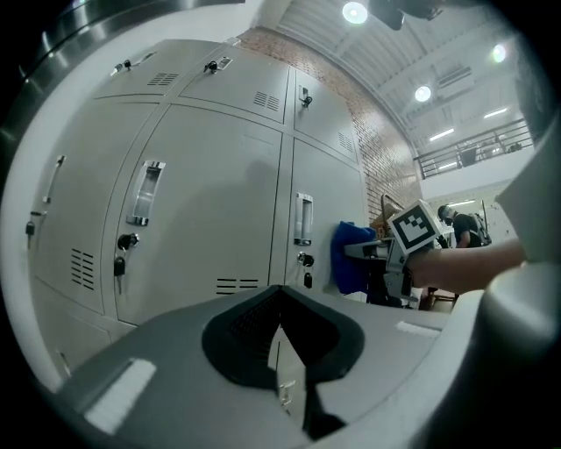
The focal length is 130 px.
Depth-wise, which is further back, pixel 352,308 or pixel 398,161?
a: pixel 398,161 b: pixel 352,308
a
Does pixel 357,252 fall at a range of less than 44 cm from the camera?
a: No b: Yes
b
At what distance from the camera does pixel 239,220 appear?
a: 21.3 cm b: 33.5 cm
a
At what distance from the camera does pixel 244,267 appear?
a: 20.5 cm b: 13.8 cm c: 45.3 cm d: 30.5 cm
a
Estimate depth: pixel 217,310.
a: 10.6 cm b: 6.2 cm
b
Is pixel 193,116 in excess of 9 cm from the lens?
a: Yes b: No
a
